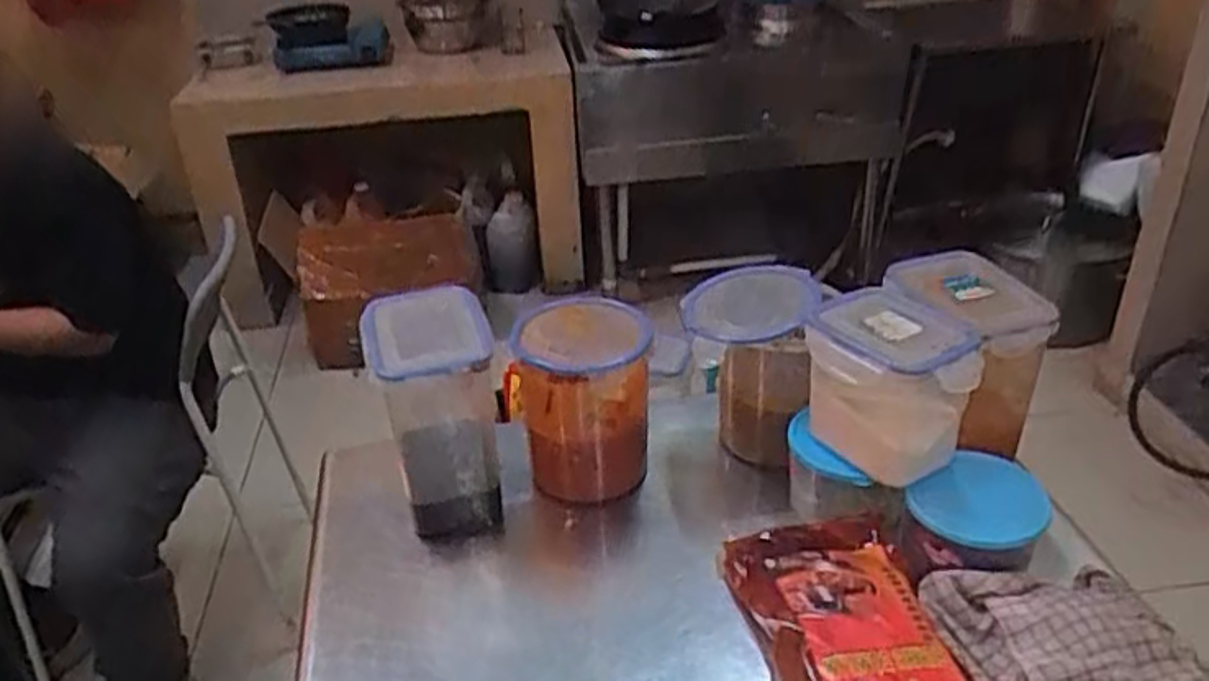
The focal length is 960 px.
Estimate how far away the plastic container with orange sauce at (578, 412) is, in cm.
92.7
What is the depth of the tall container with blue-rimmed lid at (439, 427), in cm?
90.7
